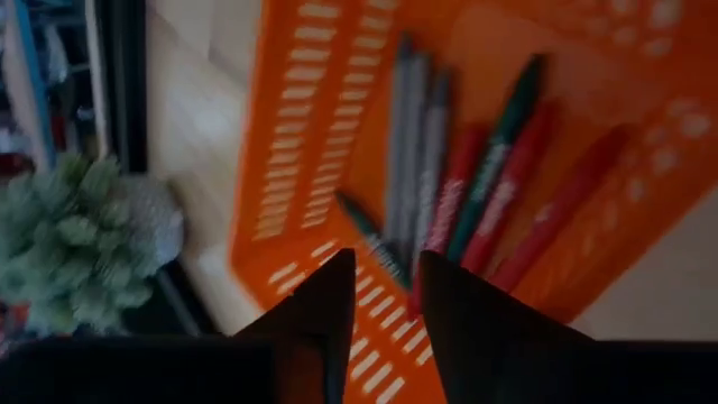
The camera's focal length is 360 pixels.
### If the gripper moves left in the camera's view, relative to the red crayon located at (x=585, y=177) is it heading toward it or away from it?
away from it

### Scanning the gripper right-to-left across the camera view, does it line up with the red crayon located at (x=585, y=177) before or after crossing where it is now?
before

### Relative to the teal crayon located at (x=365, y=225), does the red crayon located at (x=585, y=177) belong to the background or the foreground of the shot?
the foreground

